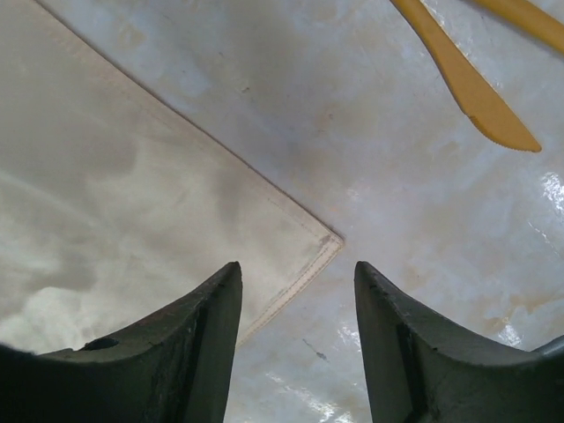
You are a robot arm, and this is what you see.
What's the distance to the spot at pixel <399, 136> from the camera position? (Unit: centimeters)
16.3

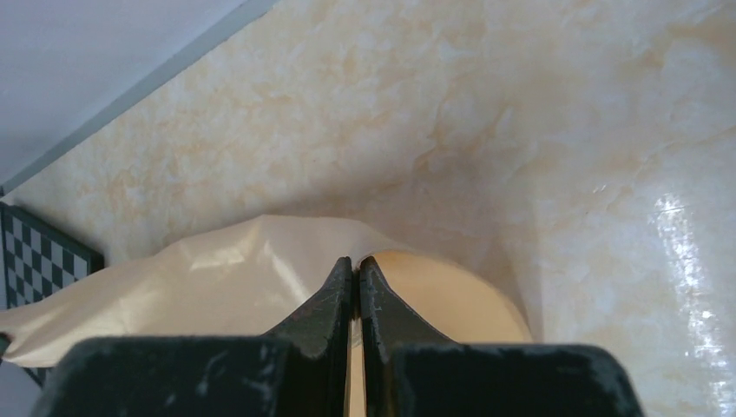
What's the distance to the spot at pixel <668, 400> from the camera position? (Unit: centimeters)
22.5

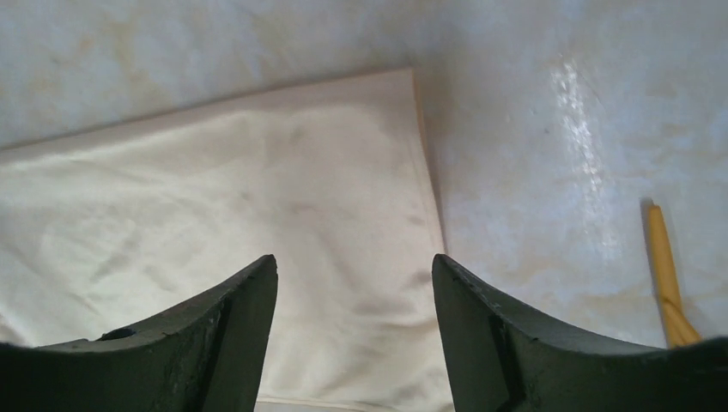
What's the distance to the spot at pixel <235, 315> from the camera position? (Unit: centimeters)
9.6

